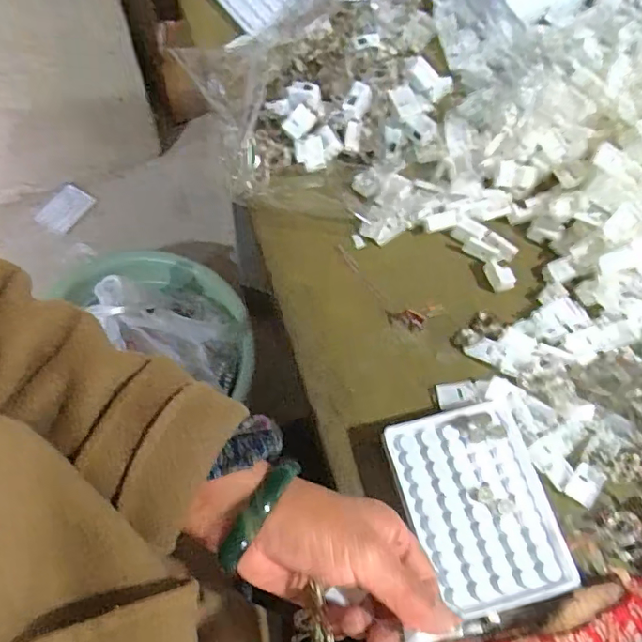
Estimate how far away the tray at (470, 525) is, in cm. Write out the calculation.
Edge pixels: (438, 413), (519, 608)
True size ≈ 14.4 cm
Size in pixels = √((519 - 438)² + (608 - 413)²) = 211 px
Focal length ≈ 520 px
Distance = focal length × true size / size in pixels = 520 × 14.4 / 211 = 35.5 cm
